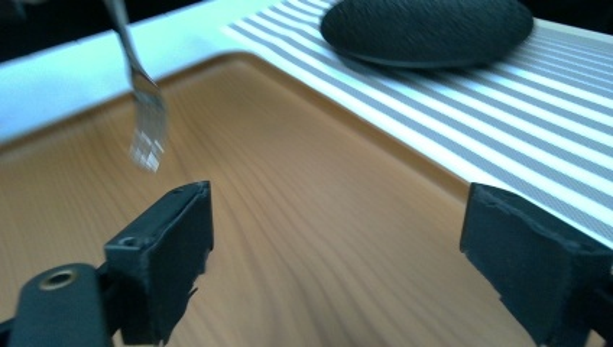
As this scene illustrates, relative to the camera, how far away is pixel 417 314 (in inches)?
5.81

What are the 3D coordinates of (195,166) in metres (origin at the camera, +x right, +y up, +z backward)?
(-0.082, 0.005, -0.233)

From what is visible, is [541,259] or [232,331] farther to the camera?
[232,331]

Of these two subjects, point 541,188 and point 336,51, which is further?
point 336,51

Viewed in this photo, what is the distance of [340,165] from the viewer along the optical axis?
21.9 centimetres

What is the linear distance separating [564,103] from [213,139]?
0.280m

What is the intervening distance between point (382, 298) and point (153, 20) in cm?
50.1

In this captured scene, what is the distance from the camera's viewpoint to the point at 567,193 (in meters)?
0.190

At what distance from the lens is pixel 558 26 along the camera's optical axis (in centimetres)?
32.9

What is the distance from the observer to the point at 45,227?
208mm

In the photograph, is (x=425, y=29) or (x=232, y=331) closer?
(x=232, y=331)

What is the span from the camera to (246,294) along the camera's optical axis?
0.535ft

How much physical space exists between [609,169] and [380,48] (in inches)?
8.13

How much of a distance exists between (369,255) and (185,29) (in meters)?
0.403

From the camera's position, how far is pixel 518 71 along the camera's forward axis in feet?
0.925

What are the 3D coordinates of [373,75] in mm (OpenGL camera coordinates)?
(64, 93, -299)

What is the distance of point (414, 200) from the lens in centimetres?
19.2

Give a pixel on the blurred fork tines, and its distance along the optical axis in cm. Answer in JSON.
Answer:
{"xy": [146, 130], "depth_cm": 27.0}
